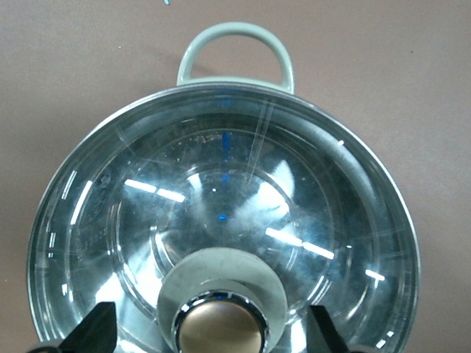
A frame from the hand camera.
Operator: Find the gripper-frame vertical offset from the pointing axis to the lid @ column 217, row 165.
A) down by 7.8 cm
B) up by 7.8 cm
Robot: B
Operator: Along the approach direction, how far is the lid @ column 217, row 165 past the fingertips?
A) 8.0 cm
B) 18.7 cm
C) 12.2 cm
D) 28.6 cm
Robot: C
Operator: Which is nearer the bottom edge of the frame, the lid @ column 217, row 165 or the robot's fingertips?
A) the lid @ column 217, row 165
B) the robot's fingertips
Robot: B
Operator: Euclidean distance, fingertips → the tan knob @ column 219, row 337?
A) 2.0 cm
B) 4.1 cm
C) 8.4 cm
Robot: A
